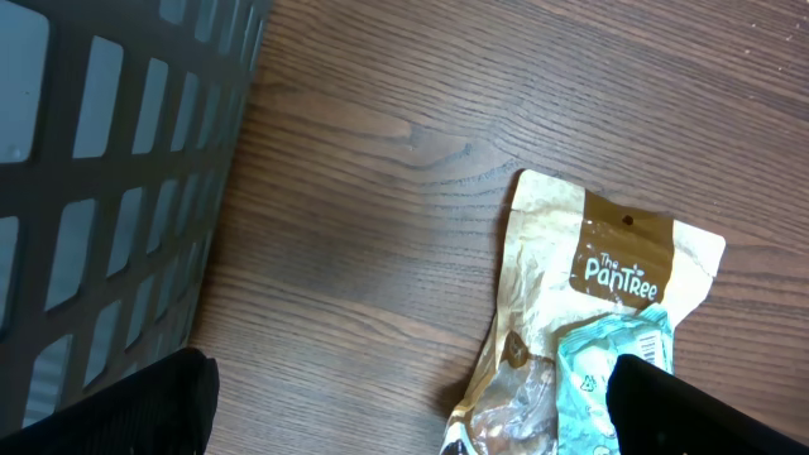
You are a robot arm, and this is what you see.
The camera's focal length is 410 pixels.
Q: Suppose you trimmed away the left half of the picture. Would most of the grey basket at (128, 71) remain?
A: No.
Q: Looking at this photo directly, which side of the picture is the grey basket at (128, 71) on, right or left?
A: Left.
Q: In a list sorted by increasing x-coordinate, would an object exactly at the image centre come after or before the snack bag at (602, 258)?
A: Before.
